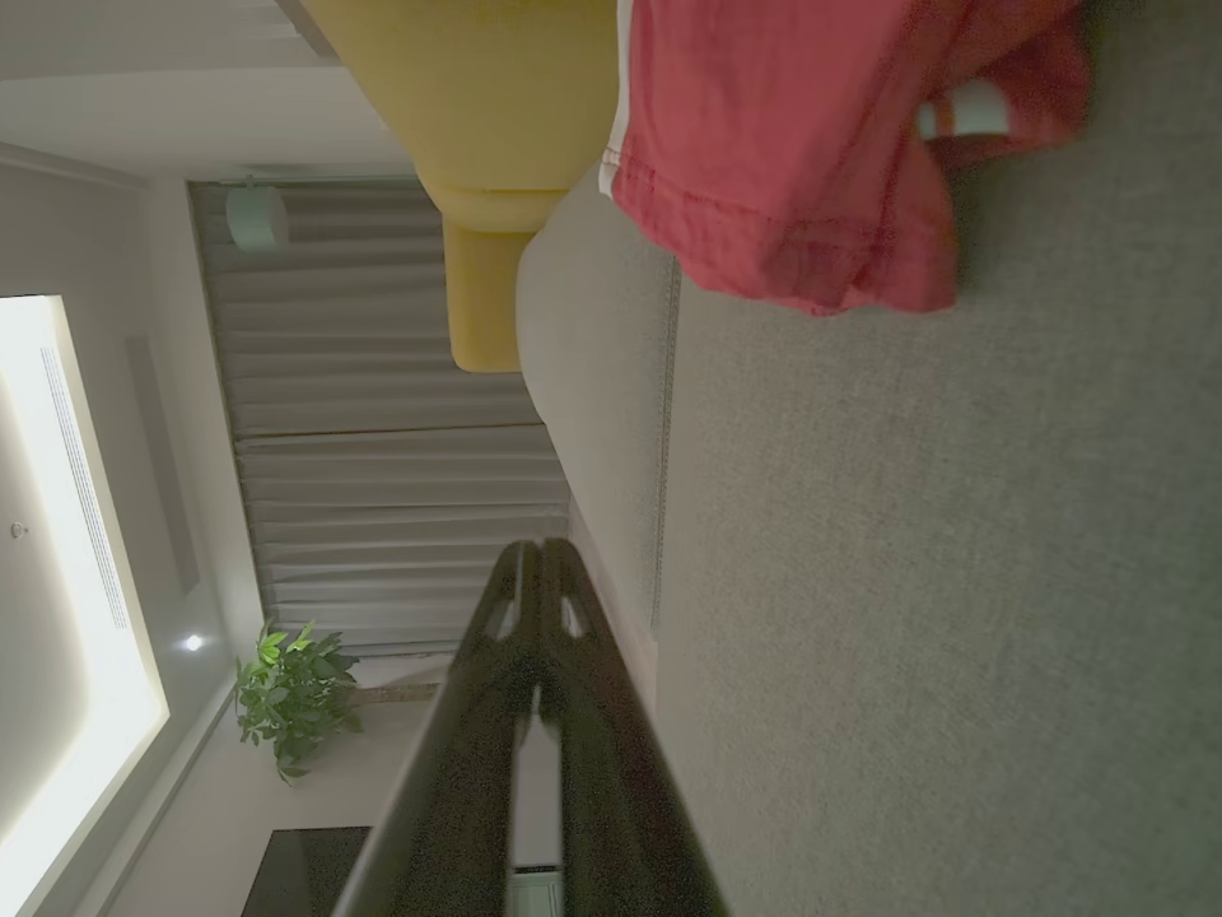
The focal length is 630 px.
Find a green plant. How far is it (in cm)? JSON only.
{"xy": [297, 683], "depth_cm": 354.7}
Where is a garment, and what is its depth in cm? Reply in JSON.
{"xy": [772, 167], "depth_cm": 14.5}
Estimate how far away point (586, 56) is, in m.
0.562
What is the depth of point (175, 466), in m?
3.631
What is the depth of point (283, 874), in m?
2.769
